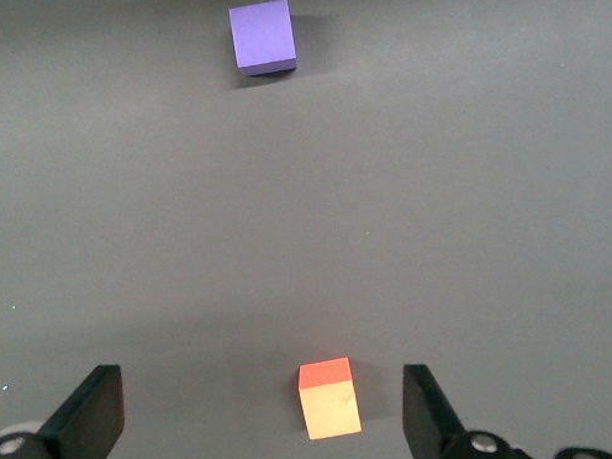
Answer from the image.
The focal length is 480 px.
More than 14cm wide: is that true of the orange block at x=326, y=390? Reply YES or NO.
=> NO
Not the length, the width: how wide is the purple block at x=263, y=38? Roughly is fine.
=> ~6cm
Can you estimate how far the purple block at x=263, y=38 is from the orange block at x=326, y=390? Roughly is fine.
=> ~39cm
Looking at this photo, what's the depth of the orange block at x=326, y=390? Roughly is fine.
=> ~54cm
